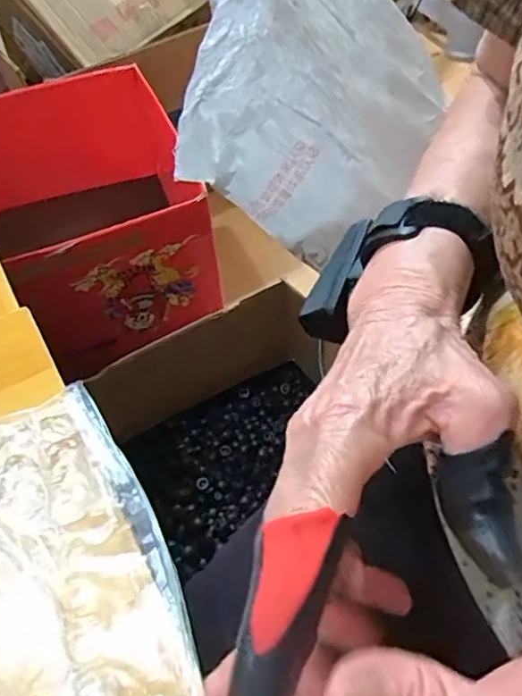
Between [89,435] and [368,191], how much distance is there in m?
0.377

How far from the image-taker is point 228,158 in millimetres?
523

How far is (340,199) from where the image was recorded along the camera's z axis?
555mm

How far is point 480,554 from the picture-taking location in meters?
0.200

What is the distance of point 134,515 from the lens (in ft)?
0.895

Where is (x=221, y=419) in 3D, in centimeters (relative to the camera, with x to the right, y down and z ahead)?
(-5.2, 9.1, 76.7)

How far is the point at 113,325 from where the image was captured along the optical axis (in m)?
0.727

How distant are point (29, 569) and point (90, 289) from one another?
44.9 centimetres

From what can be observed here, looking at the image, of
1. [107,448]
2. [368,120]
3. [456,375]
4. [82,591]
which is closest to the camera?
[456,375]

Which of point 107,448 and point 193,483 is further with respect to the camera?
point 193,483

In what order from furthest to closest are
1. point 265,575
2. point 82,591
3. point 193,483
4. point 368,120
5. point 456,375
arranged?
point 193,483, point 368,120, point 82,591, point 456,375, point 265,575

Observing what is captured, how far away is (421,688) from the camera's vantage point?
146 millimetres

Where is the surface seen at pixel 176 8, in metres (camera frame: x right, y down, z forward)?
(-0.136, -0.550, 0.919)

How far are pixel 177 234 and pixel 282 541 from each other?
538 mm

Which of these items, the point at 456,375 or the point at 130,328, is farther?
the point at 130,328

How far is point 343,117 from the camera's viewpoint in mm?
523

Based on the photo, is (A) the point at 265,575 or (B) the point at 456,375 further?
(B) the point at 456,375

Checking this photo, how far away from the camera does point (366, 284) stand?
11.10 inches

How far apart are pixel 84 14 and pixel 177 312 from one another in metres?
0.509

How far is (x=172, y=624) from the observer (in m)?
0.251

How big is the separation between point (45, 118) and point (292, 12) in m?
0.564

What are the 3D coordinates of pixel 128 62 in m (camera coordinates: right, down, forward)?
(-0.205, -0.441, 0.878)

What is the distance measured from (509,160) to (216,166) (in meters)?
0.378
